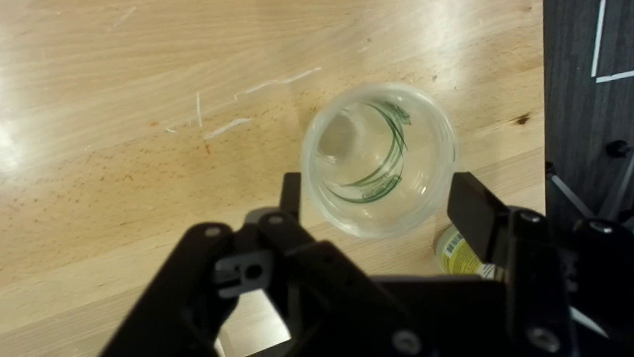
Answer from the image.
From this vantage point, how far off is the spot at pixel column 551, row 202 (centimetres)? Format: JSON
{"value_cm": 145.4}

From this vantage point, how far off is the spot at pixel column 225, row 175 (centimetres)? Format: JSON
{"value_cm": 32.3}

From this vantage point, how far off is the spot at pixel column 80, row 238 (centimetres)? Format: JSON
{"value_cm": 31.1}

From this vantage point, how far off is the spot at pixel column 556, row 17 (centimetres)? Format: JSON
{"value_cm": 128.7}

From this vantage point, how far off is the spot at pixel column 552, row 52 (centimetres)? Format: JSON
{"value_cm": 132.0}

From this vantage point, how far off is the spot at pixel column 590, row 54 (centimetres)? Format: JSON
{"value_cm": 135.3}

